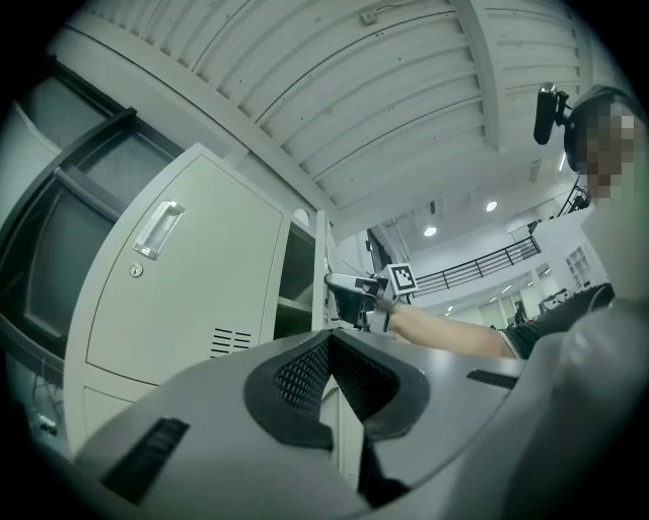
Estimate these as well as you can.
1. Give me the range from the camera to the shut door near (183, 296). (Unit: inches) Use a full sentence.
The image puts the shut door near (183, 296) at a depth of 7.1 in.
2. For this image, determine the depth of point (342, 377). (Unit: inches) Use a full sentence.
The range from the camera to point (342, 377) is 3.5 in.
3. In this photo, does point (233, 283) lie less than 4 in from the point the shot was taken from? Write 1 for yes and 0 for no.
0
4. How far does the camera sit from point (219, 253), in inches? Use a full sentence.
Along the camera's viewing axis, point (219, 253) is 9.9 in out.
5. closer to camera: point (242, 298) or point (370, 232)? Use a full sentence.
Looking at point (242, 298) and point (370, 232), the camera sits closer to point (242, 298).
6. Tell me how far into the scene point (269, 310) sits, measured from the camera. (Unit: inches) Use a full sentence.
Looking through the camera, point (269, 310) is about 11.9 in away.
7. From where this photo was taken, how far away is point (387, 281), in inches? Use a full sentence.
Point (387, 281) sits 11.3 in from the camera.
